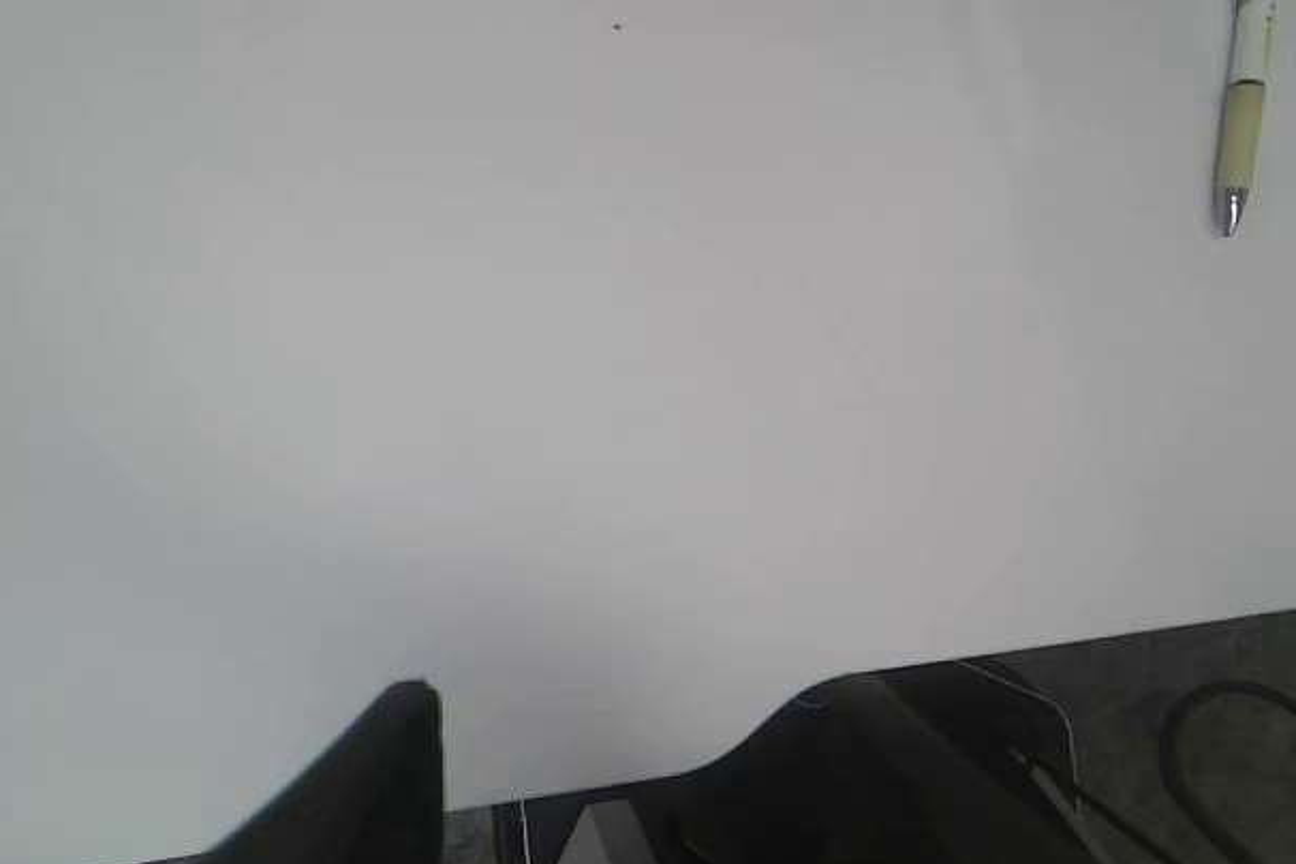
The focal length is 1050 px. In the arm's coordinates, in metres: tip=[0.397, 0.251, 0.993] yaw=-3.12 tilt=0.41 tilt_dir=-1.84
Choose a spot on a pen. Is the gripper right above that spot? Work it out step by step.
Pen: pixel (1226, 187)
Spot straight below the gripper: (534, 592)
Error right in the image ≈ 0.239 m
Error up in the image ≈ 0.143 m
Image right, in the arm's axes = (cos(yaw), sin(yaw)) = (cos(-3.12), sin(-3.12)) = (-1.000, -0.022)
Image up, in the arm's axes = (-sin(yaw), cos(yaw)) = (0.022, -1.000)
Move = error right × image right + error up × image up = 0.239 × (-1.000, -0.022) + 0.143 × (0.022, -1.000) = (-0.236, -0.148) m
New position = tip + move = (0.397, 0.251) + (-0.236, -0.148) = (0.161, 0.103) m
Length of the move = √((-0.236)² + (-0.148)²) = 0.279 m
Lined up (within 0.02 m)? 0.279 ≥ 0.02, so no
